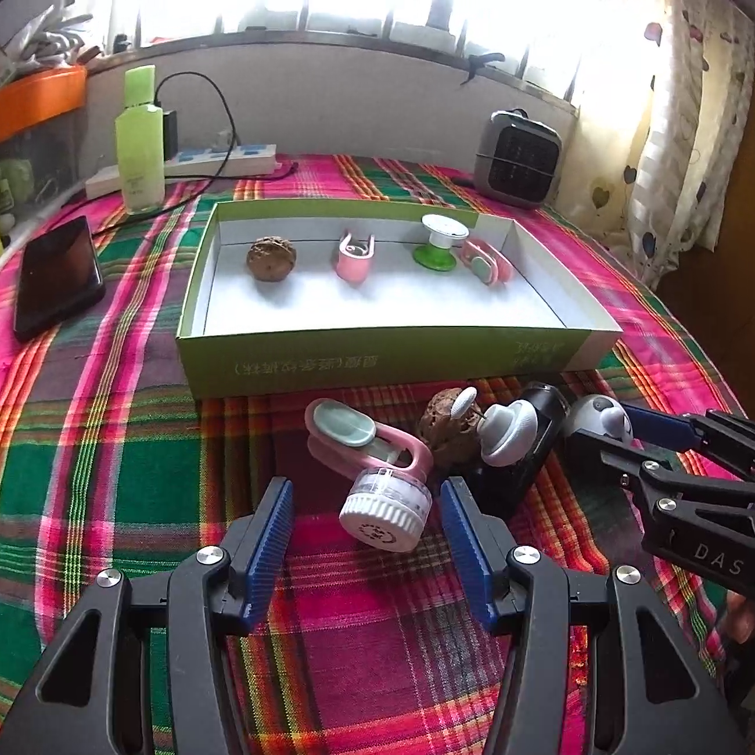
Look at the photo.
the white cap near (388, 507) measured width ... 1.0 inches
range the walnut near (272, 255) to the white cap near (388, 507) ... 6.2 inches
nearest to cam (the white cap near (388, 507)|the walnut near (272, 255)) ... the white cap
